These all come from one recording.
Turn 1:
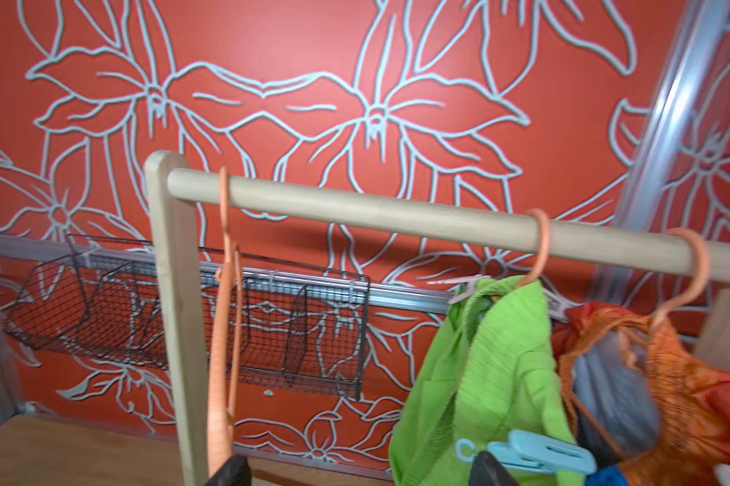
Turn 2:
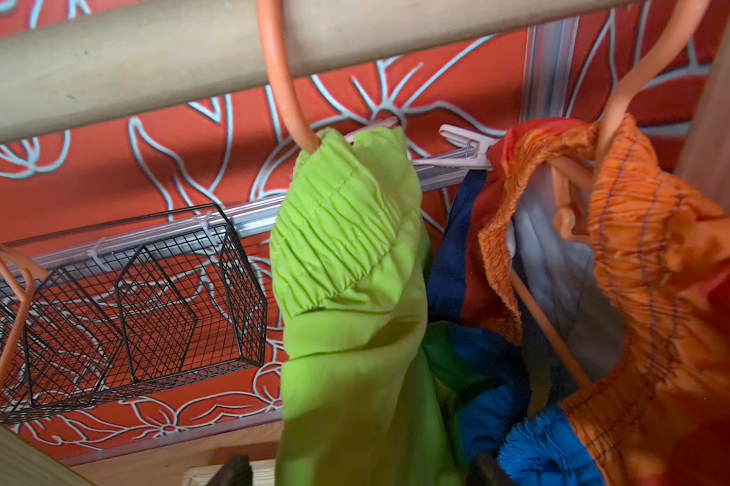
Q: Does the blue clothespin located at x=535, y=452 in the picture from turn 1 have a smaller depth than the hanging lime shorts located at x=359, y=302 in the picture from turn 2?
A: Nope.
